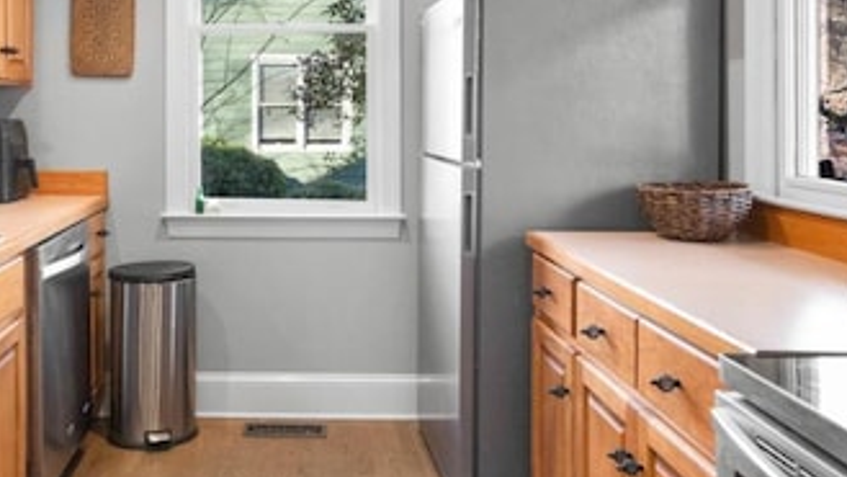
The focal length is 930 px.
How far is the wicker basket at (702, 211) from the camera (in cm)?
236.5
